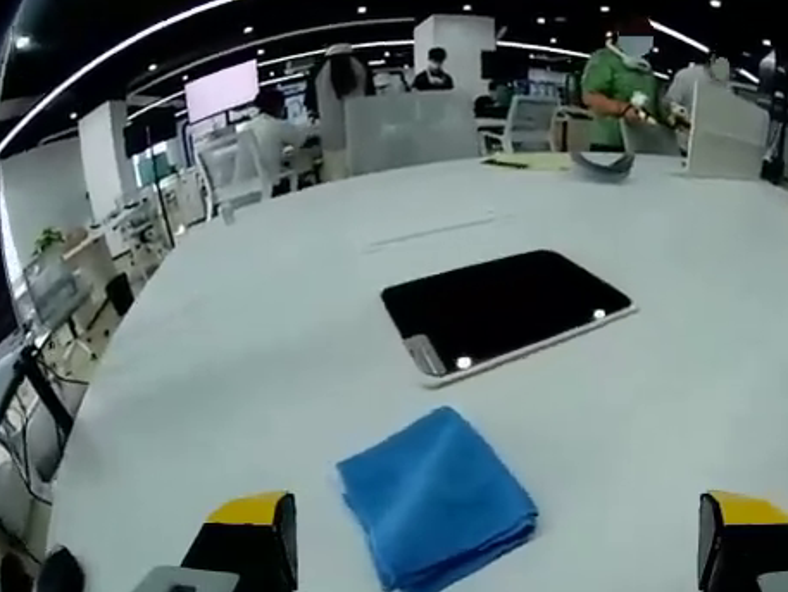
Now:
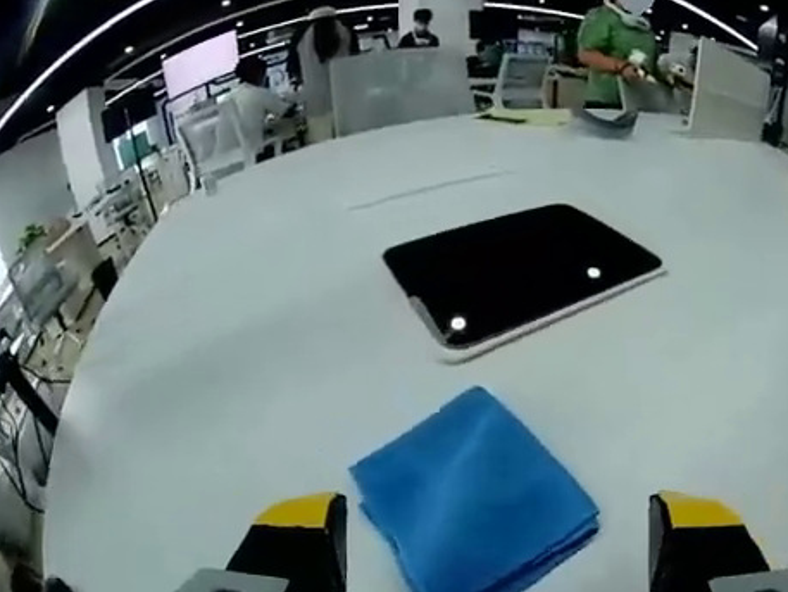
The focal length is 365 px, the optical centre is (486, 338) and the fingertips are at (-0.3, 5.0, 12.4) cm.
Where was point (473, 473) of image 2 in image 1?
[435, 474]
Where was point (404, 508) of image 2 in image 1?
[378, 498]
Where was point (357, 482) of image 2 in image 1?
[342, 476]
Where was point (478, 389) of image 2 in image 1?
[446, 408]
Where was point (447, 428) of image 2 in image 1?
[416, 439]
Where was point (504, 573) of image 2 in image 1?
[451, 554]
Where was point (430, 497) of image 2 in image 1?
[399, 491]
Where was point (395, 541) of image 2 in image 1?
[367, 524]
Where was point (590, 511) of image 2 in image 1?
[528, 510]
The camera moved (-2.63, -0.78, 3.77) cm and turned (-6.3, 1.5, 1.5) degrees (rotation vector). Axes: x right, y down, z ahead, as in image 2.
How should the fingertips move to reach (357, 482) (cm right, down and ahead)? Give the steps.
Same point in image 1: (342, 476)
Lens distortion: too large to triangulate
Depth by eye ≈ 16.5 cm
Right of the camera ≈ -6.4 cm
Down from the camera ≈ 7.2 cm
From the fingertips = (right, down, depth) − fingertips = (-6.4, 7.2, 16.5) − (-0.3, 5.0, 12.4) = (-6.1, 2.2, 4.1) cm
If I closed now, would that point be between the fingertips? no
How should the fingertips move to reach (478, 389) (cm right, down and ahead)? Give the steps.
Same point in image 1: (446, 408)
Lens distortion: small
Without the rotation = (446, 408) rotated by (6.3, -1.5, -1.5) degrees = (438, 368)
Disparity in x = 438 − 478 = -40 px
Pixels from centre = 438 − 486 = -48 px
Depth = (focal length × move right − pixels from centre × move ahead) / disparity = (365 × (-2.63) − (-48) × 3.77) / (-40) = (-959.95 − (-180.96)) / (-40) = -778.99 / (-40) = 19.5 cm
Right of the camera = (x − centre x) × depth / focal length = (478 − 486) × 19.5 / 365 = -0.4 cm
Down from the camera = (y − centre y) × depth / focal length = (389 − 338) × 19.5 / 365 = 2.7 cm
From the fingertips = (right, down, depth) − fingertips = (-0.4, 2.7, 19.5) − (-0.3, 5.0, 12.4) = (-0.1, -2.3, 7.1) cm
If I closed now, would that point be between the fingertips? no
